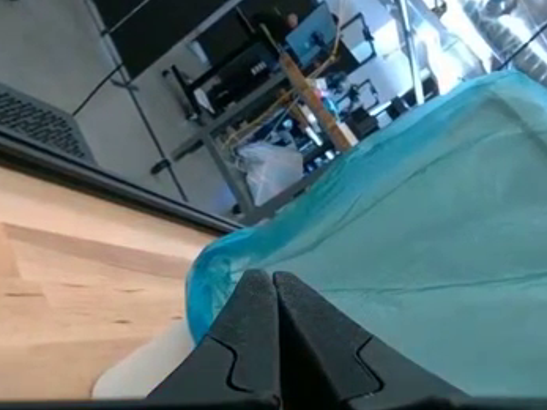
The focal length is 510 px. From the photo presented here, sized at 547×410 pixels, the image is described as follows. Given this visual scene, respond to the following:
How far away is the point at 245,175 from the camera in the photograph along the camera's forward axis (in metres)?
3.092

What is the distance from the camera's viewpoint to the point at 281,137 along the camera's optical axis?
10.865 ft

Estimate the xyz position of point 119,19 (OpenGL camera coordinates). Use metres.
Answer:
(-1.129, 1.350, -3.638)

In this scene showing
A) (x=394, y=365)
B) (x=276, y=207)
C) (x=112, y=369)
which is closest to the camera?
(x=394, y=365)

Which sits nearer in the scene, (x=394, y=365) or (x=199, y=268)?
(x=394, y=365)

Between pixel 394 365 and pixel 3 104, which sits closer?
pixel 394 365

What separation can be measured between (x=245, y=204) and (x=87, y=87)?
3.939 ft

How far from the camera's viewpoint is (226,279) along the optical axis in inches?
10.93

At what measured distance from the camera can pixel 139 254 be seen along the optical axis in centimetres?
47.4

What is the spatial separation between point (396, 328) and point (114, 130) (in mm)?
3004

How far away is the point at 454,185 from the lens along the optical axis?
0.240m

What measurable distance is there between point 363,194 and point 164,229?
0.347 meters

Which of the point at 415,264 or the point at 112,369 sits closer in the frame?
the point at 415,264

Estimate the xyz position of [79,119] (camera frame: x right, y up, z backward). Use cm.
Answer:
(-103.2, 45.6, -263.6)

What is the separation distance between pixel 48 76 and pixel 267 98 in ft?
4.007

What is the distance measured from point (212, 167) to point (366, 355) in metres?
3.637

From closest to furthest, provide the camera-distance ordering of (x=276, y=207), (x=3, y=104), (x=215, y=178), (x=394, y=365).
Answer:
(x=394, y=365) → (x=3, y=104) → (x=276, y=207) → (x=215, y=178)

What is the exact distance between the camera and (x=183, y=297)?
0.504 m

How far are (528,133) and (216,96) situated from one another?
4242 millimetres

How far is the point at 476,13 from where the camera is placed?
14.443 feet

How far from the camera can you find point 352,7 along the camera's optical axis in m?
4.396

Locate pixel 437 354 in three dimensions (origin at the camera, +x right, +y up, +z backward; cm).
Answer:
(6.7, -6.1, -21.6)

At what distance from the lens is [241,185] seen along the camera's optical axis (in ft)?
9.653
